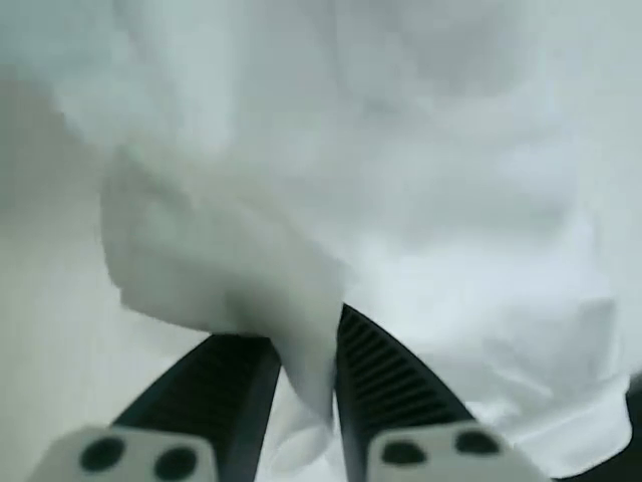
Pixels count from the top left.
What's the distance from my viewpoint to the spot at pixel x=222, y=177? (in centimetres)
14.3
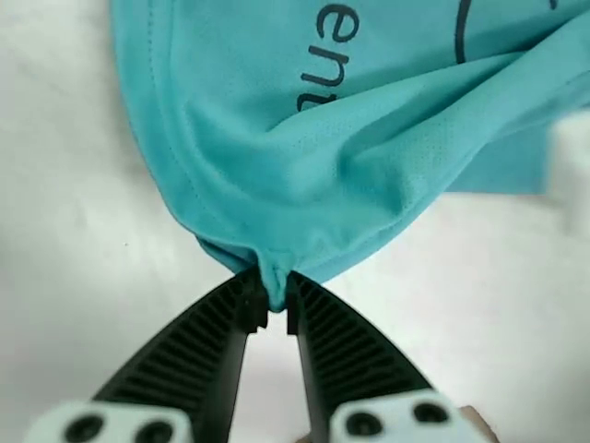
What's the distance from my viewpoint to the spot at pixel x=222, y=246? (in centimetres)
14.2
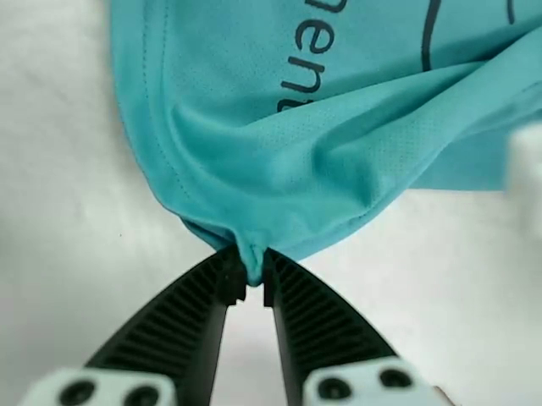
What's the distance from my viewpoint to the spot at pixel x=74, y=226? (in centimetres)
17.0
